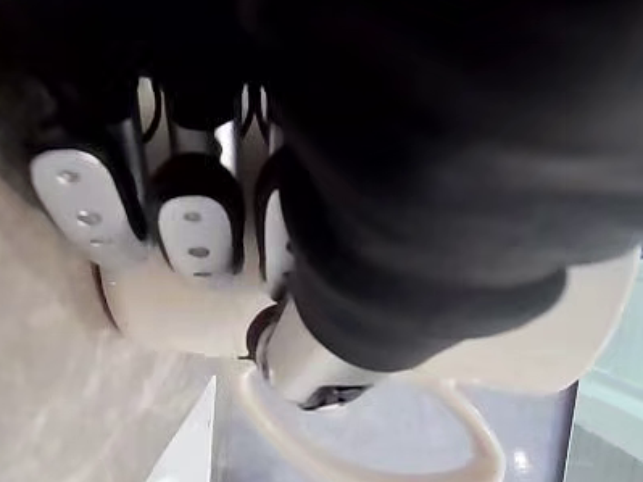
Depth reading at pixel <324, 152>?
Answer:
7.0 cm.
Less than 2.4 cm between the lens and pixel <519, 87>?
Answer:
No.
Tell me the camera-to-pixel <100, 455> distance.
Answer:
15.6 cm.
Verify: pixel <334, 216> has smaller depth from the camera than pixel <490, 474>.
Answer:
Yes.
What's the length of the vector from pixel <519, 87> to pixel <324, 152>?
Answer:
2.5 cm.
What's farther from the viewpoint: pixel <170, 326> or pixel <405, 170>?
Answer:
Pixel <170, 326>.
